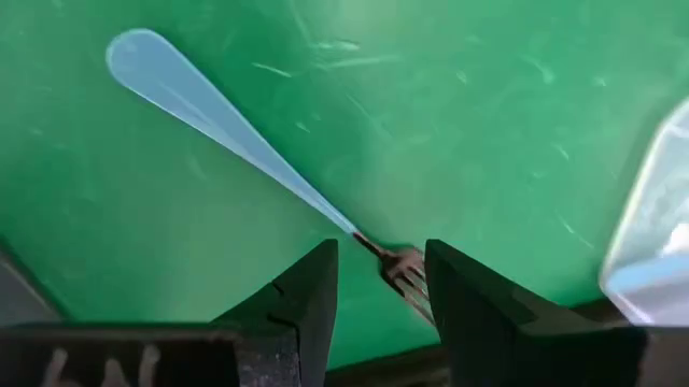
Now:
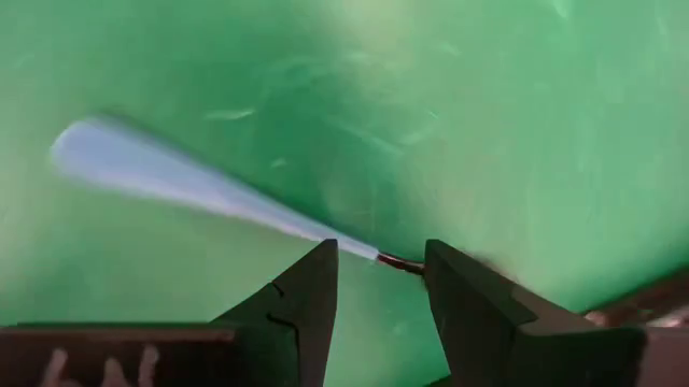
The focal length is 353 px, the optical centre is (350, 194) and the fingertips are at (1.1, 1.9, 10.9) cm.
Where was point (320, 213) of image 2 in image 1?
[315, 178]
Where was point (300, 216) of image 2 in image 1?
[300, 178]
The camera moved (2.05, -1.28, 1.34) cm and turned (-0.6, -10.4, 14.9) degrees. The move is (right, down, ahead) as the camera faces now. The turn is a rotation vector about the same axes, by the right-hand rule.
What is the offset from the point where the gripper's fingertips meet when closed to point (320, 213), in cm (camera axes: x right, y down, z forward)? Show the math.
In image 1: (315, 178)
Lens distortion: small
Corrected for the turn = (315, 178) rotated by (0.6, 10.4, -14.9) degrees = (375, 176)
Parallax in x = 375 - 320 = 55 px
Pixels from centre = 375 - 350 = 25 px
Depth = (focal length · move right - pixels from centre · move ahead) / parallax = (353 · 2.05 - 25 · 1.34) / 55 = (723.65 - 33.5) / 55 = 690.15 / 55 = 12.5 cm
Right of the camera = (x - centre x) · depth / focal length = (320 - 350) · 12.5 / 353 = -1.1 cm
Down from the camera = (y - centre y) · depth / focal length = (213 - 194) · 12.5 / 353 = 0.7 cm
Offset = (right, down, depth) - fingertips = (-1.1, 0.7, 12.5) - (1.1, 1.9, 10.9) = (-2.2, -1.2, 1.6) cm
Would the fingertips close on that exact spot? no
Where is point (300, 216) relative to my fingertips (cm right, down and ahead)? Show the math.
In image 1: (300, 178)
Lens distortion: small
Corrected for the turn = (300, 178) rotated by (0.6, 10.4, -14.9) degrees = (361, 180)
Parallax in x = 361 - 300 = 61 px
Pixels from centre = 361 - 350 = 11 px
Depth = (focal length · move right - pixels from centre · move ahead) / parallax = (353 · 2.05 - 11 · 1.34) / 61 = (723.65 - 14.74) / 61 = 708.91 / 61 = 11.6 cm
Right of the camera = (x - centre x) · depth / focal length = (300 - 350) · 11.6 / 353 = -1.6 cm
Down from the camera = (y - centre y) · depth / focal length = (216 - 194) · 11.6 / 353 = 0.7 cm
Offset = (right, down, depth) - fingertips = (-1.6, 0.7, 11.6) - (1.1, 1.9, 10.9) = (-2.7, -1.2, 0.7) cm
Would the fingertips close on that exact spot? maybe
